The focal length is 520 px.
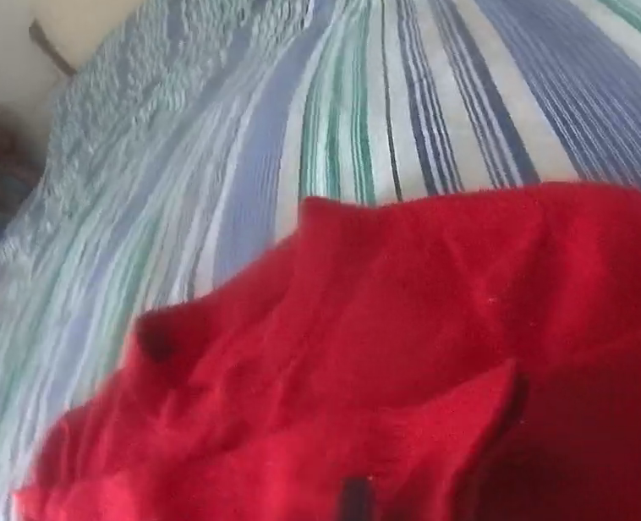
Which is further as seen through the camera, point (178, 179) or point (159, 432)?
point (178, 179)

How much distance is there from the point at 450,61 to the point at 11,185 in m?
2.18

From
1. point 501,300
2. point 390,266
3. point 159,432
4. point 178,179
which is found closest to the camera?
point 501,300

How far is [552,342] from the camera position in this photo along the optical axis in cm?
13.4

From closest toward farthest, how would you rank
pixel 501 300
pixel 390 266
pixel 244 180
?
1. pixel 501 300
2. pixel 390 266
3. pixel 244 180

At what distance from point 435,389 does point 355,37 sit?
1.148ft

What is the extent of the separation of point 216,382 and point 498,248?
0.435 feet

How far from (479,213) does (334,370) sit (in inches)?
2.88

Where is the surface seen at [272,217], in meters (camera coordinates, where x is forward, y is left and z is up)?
(0.282, 0.026, 0.023)

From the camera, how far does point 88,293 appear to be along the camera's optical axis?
1.437ft

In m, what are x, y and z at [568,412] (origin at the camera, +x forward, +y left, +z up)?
(0.109, -0.058, -0.035)

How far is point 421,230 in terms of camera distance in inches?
7.23

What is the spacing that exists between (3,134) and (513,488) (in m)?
2.38

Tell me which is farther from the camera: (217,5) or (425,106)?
(217,5)

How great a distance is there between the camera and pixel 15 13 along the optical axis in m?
1.55

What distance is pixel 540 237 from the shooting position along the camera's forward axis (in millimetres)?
150

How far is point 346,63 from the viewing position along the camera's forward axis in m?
0.37

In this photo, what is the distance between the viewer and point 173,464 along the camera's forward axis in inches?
7.79

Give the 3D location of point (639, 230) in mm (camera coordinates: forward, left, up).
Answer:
(129, -90, 12)

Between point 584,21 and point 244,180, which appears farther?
point 244,180

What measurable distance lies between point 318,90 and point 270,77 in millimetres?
156

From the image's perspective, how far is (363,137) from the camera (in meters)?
0.27

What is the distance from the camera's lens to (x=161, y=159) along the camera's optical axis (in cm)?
57.9
